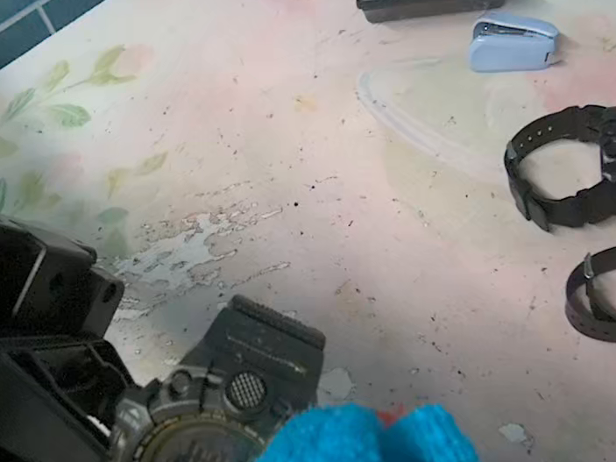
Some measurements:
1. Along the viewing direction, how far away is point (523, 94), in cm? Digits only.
46.5
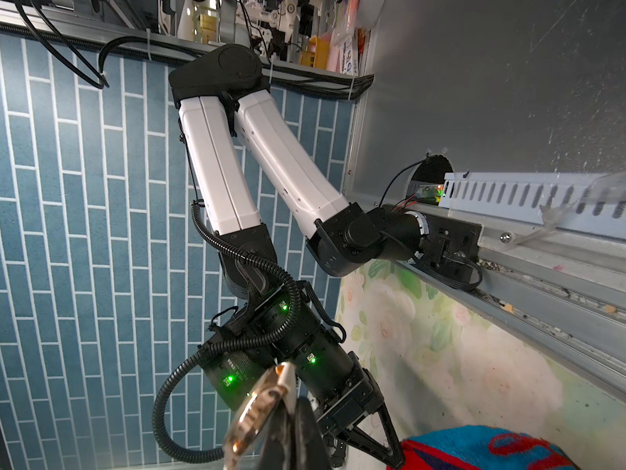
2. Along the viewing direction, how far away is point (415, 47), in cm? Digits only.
43.9
